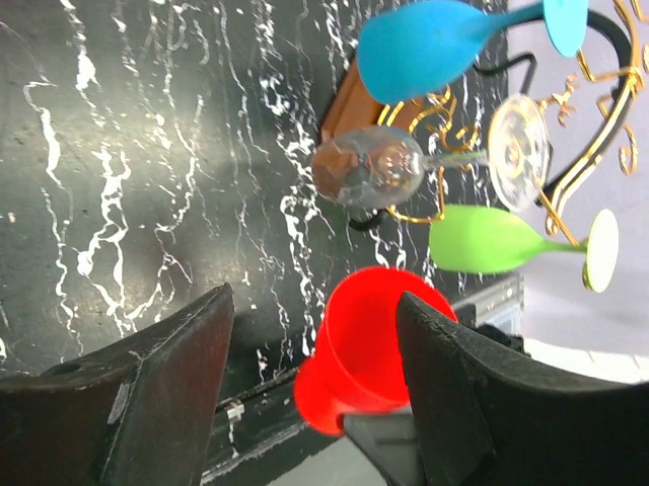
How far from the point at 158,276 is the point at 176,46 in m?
0.220

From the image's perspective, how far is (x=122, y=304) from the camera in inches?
14.40

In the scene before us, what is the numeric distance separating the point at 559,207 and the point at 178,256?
0.344 m

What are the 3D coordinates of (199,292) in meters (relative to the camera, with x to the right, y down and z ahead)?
(-0.122, 0.048, 0.411)

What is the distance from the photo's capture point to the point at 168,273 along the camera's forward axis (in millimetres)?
390

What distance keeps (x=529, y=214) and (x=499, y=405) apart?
84.6 cm

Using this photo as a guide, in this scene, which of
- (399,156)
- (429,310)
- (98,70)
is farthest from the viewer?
(98,70)

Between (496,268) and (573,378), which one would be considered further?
(496,268)

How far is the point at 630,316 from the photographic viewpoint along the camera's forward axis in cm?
70.4

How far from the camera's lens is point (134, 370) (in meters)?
0.072

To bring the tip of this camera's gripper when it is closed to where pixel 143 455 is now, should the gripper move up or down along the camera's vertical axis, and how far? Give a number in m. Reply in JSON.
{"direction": "down", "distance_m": 0.021}

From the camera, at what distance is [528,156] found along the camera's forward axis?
0.824 feet

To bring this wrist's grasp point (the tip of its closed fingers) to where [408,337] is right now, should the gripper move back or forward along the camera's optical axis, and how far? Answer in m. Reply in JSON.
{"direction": "back", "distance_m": 0.024}

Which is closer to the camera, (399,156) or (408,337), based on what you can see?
(408,337)

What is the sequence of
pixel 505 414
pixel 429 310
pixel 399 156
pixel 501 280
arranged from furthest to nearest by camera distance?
pixel 501 280
pixel 399 156
pixel 429 310
pixel 505 414

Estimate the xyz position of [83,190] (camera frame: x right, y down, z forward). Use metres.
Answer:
(-0.200, -0.047, 0.337)

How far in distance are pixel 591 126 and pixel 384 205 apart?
22.41 inches

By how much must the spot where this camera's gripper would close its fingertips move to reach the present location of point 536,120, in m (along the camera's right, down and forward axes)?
(0.141, -0.098, 0.100)

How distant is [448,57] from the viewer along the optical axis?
327mm

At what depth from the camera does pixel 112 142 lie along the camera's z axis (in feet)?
1.138

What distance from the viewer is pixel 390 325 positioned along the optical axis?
282mm

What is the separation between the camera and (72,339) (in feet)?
1.125

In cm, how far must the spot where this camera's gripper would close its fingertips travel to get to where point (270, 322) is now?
33.1

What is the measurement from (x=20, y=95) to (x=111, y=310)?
0.189 meters

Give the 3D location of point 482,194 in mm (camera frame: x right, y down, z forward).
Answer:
(302, -93, 727)

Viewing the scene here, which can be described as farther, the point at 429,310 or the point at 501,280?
the point at 501,280

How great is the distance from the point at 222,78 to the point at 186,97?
0.046m
